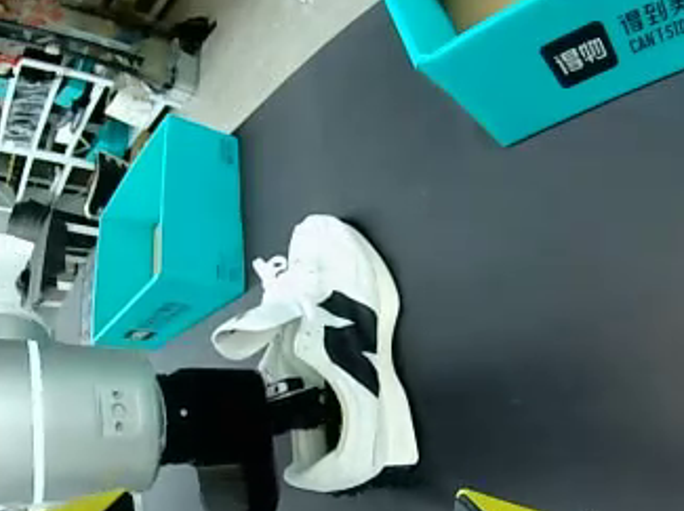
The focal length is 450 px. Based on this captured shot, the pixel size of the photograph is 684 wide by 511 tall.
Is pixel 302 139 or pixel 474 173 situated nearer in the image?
pixel 474 173

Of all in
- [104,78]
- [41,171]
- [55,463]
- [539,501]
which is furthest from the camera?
[41,171]

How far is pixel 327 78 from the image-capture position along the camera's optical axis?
0.61 metres

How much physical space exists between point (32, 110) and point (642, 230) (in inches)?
157.39

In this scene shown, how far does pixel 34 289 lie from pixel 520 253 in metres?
3.82

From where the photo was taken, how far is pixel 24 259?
3848 mm

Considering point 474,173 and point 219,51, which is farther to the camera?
point 219,51

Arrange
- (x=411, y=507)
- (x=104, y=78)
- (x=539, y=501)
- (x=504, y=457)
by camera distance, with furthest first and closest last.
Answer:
(x=104, y=78) > (x=411, y=507) > (x=504, y=457) > (x=539, y=501)

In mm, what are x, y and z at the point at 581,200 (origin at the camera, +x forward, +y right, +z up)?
(327, 197, 53)

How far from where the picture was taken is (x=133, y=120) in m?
3.33

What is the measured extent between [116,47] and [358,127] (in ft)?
10.48

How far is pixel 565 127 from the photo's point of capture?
0.35 m

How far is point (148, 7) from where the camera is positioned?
161.48 inches

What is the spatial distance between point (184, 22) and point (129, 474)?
3952 mm

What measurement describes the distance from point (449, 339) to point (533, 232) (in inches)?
4.84

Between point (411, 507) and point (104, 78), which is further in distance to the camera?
point (104, 78)

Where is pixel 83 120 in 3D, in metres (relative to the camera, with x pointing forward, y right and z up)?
(3.207, -2.138, 1.255)

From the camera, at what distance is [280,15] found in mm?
2447

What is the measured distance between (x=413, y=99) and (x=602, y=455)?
403 millimetres

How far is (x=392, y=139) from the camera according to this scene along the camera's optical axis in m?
0.49

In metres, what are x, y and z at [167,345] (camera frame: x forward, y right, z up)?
(0.806, -0.342, -0.171)

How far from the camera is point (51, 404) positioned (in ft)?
0.60

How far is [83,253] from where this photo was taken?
336.7 centimetres
